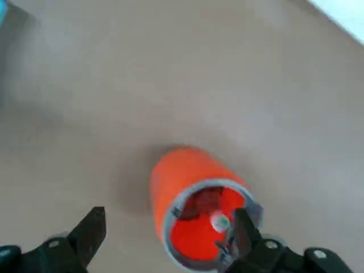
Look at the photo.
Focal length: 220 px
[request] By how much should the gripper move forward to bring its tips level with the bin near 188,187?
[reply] 181 mm.
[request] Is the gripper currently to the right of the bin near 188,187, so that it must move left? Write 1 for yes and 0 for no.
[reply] 0
